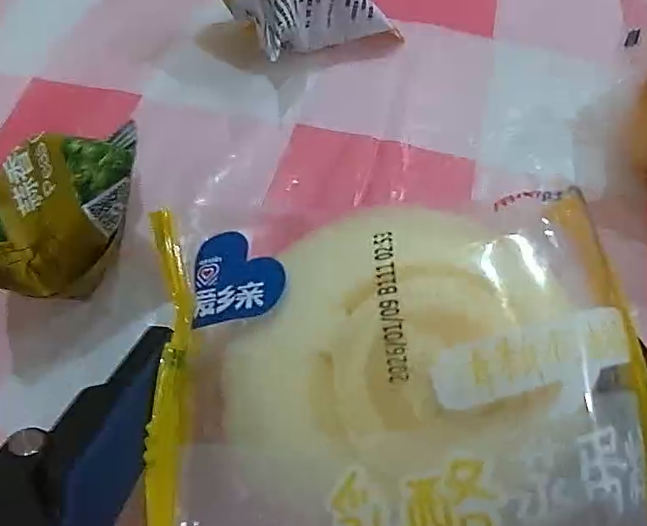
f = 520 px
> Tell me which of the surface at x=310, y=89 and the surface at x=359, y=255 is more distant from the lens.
the surface at x=310, y=89
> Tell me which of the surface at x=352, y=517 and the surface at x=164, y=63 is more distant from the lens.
the surface at x=164, y=63
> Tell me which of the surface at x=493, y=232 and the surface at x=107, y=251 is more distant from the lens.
the surface at x=107, y=251
